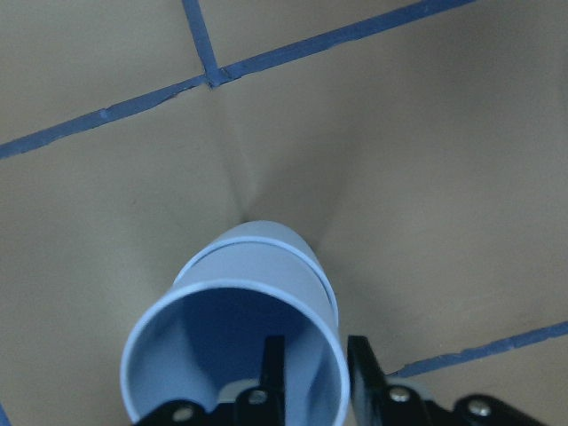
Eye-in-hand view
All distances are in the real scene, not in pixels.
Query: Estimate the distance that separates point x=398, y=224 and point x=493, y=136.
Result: Point x=398, y=224 and point x=493, y=136 are 84 mm apart.
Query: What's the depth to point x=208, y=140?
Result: Along the camera's viewing axis, point x=208, y=140 is 277 mm out.
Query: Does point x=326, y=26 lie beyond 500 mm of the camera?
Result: No
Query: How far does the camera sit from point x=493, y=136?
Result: Point x=493, y=136 lies at roughly 271 mm from the camera.
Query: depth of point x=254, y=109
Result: From the lens, point x=254, y=109 is about 272 mm away.
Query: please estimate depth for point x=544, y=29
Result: Relative to the camera, point x=544, y=29 sits at a depth of 259 mm.
